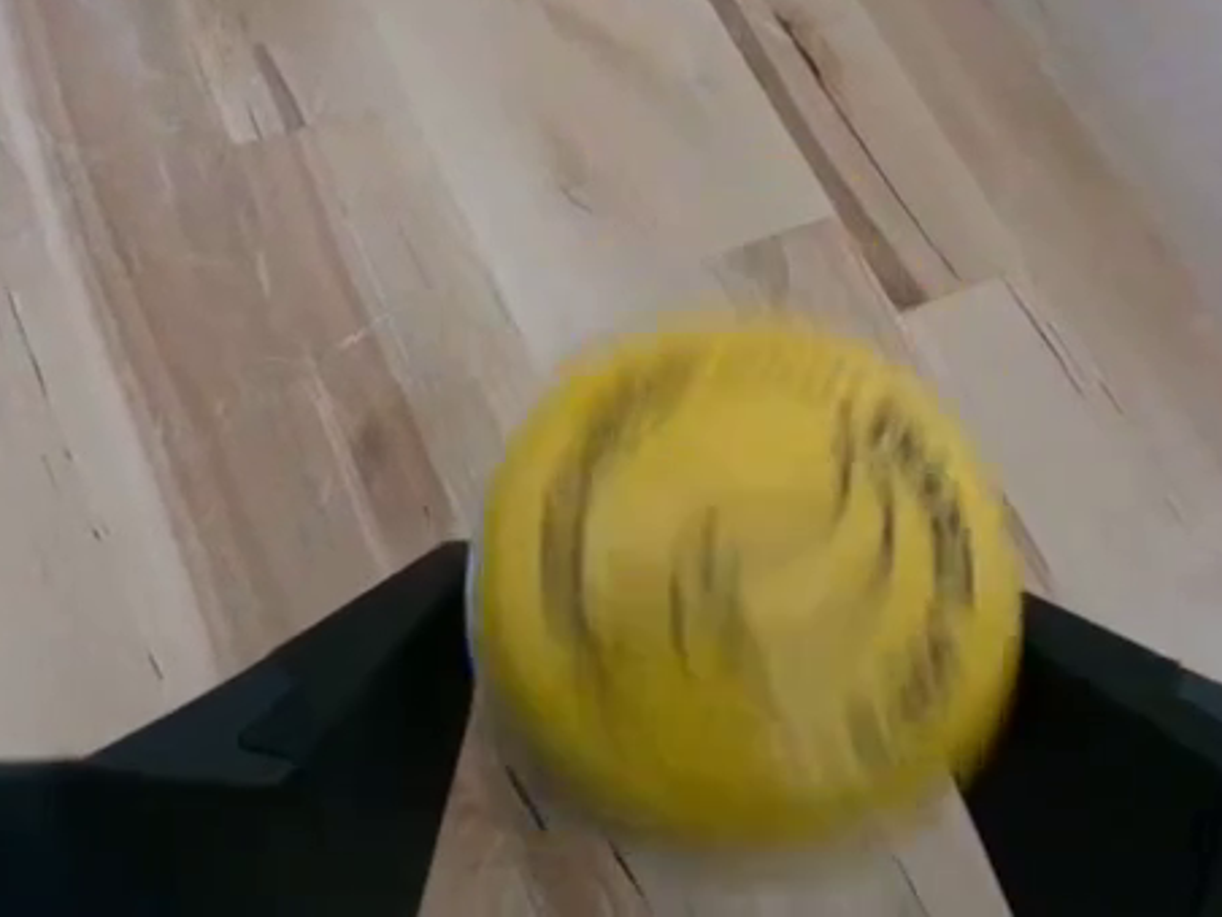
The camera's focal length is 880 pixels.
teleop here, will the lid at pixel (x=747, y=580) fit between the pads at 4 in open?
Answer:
yep
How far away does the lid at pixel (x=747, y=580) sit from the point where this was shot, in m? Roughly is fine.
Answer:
0.07 m
